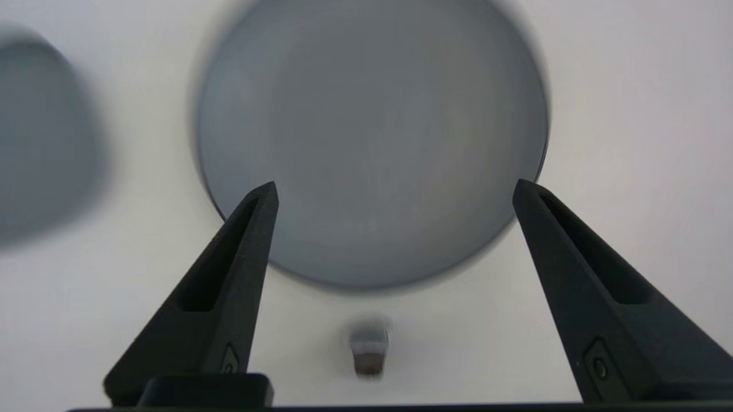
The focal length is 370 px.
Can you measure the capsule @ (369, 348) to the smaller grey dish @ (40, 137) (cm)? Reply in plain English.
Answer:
The capsule @ (369, 348) and the smaller grey dish @ (40, 137) are 28.0 centimeters apart.
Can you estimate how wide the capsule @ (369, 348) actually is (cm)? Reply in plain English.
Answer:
A grasp on the capsule @ (369, 348) requires a jaw opening of about 2.5 centimeters.
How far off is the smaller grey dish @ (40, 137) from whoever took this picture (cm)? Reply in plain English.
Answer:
From where the picture was taken, the smaller grey dish @ (40, 137) is about 26.7 centimeters away.
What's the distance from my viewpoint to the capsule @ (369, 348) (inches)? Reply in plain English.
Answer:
Relative to the camera, the capsule @ (369, 348) sits at a depth of 9.2 inches.
